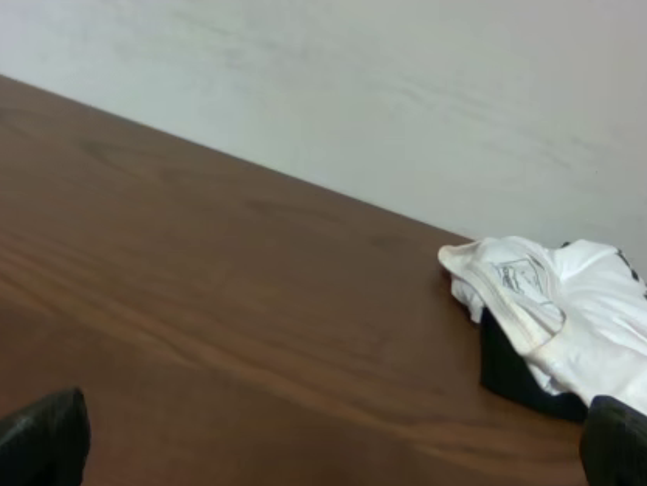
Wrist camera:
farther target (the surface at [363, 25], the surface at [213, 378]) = surface at [363, 25]
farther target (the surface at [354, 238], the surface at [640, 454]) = surface at [354, 238]
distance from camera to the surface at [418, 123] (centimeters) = 56.4
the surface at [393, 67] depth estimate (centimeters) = 54.3
